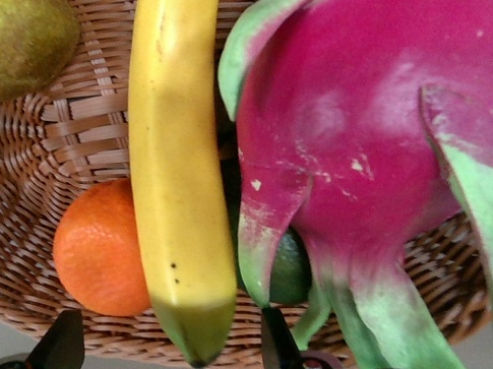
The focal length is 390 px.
Q: one word, left or right: which side of the banana is the dragon fruit at (370,76) on in the picture?
A: right
Q: Measured from the dragon fruit at (370,76), is the banana up or down in the camera frame?
A: down
Q: Looking at the dragon fruit at (370,76), would the banana have to come closer to the camera or go farther from it to end up there?
A: closer
